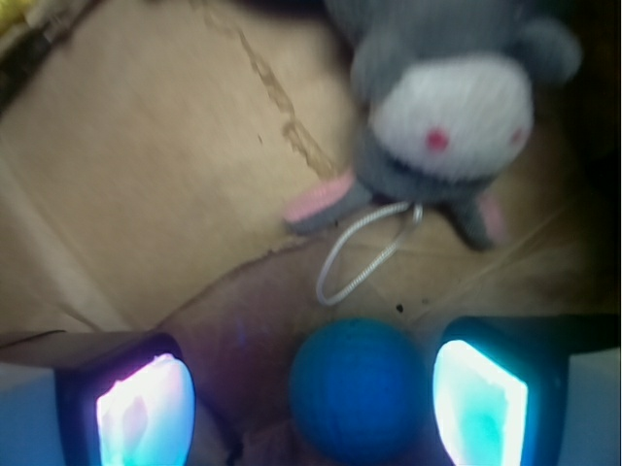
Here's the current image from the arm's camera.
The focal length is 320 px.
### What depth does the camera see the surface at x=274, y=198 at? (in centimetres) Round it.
11 cm

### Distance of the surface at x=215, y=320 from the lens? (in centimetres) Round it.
11 cm

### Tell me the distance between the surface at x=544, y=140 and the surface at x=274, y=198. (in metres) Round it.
0.09 m

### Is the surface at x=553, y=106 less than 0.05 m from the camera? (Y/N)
N

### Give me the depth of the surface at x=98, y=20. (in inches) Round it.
4 in

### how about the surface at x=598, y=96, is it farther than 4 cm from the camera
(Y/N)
Y

